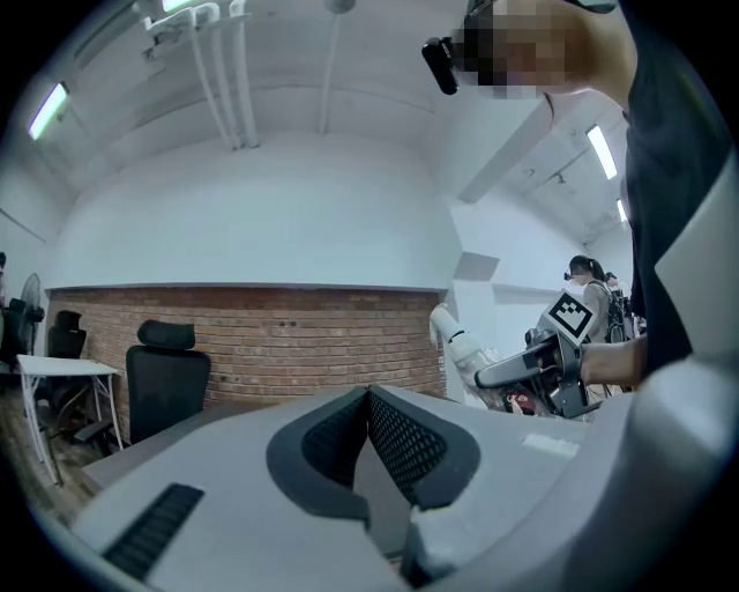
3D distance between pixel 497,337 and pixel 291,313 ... 154.2 centimeters.
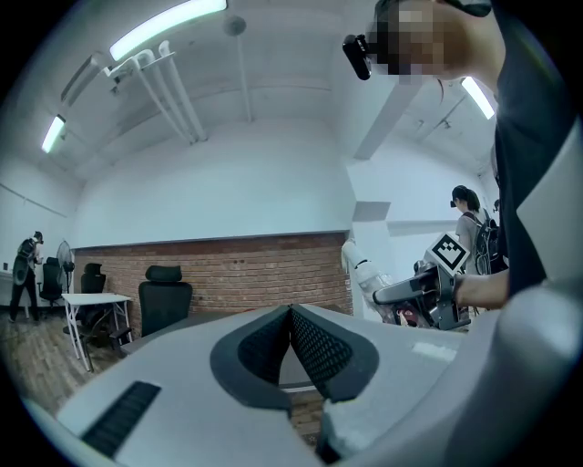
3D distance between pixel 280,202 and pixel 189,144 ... 173.2 centimeters.
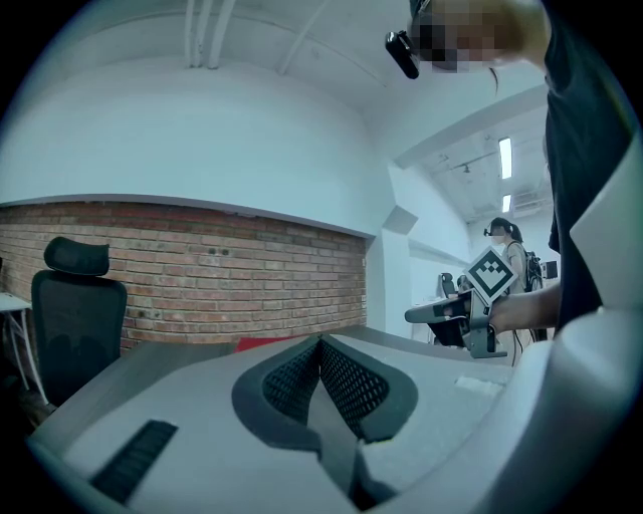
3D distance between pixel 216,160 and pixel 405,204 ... 141.0 centimeters.
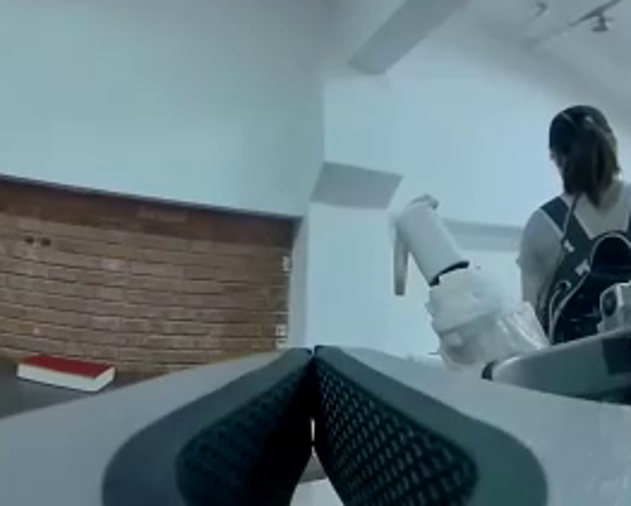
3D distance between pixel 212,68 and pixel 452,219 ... 155.1 centimeters.
